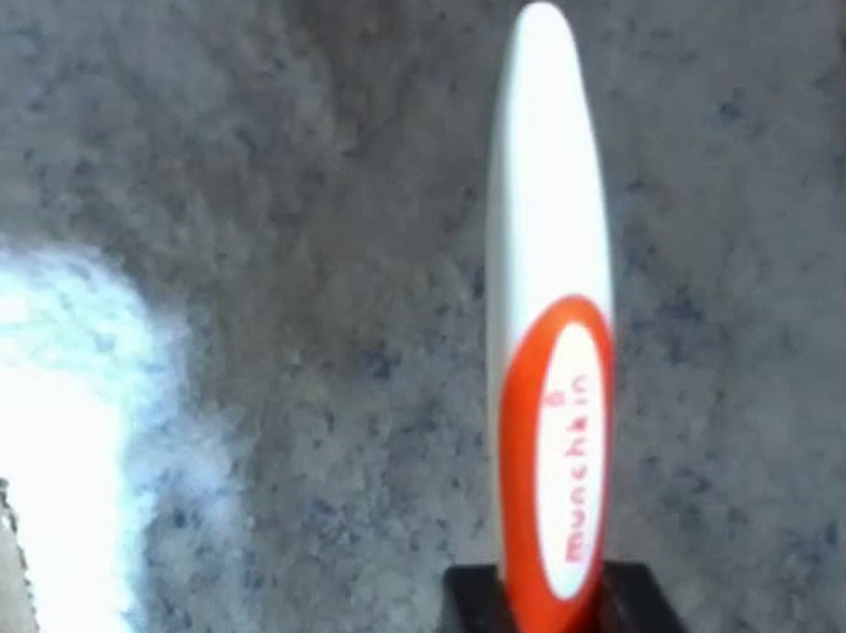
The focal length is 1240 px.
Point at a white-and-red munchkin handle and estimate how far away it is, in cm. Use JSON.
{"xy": [551, 292], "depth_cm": 14.9}
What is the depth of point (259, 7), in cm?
17.8
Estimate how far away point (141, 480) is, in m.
0.215
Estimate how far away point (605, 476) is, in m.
0.153
